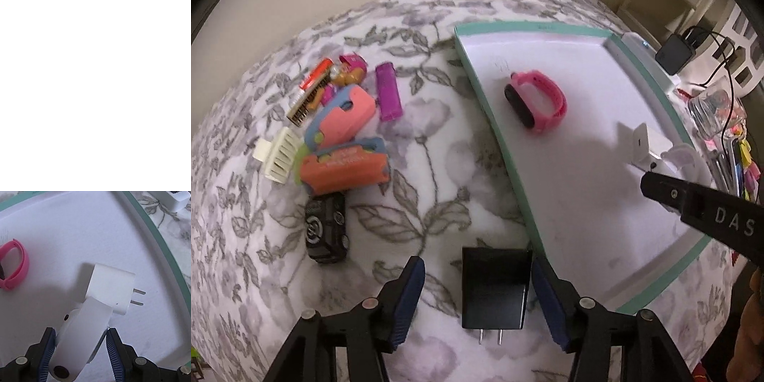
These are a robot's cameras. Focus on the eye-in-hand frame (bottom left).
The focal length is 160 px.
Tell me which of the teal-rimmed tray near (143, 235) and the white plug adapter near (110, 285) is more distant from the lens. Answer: The teal-rimmed tray, by depth.
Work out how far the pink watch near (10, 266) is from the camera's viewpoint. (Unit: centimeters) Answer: Its depth is about 18.0 cm.
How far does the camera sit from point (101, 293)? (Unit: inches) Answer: Looks like 5.5 in.
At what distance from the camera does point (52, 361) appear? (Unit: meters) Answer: Around 0.090 m.
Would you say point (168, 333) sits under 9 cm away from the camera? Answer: No.
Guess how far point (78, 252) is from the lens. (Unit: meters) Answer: It's roughly 0.183 m from the lens.
